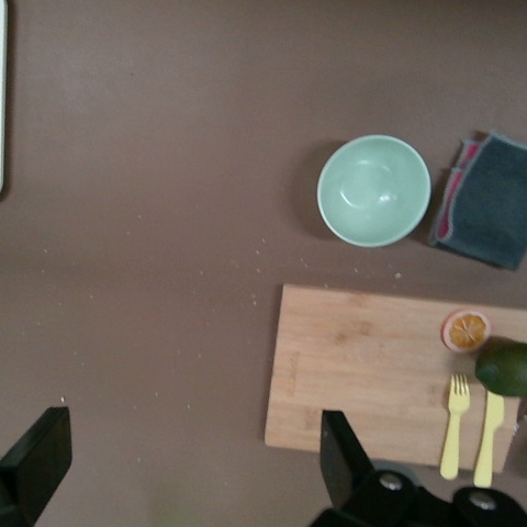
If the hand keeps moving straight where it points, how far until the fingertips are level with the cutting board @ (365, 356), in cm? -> 38
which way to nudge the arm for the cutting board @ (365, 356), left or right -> right
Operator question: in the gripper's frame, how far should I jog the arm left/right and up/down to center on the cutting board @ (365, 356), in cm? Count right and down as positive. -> [19, 10]
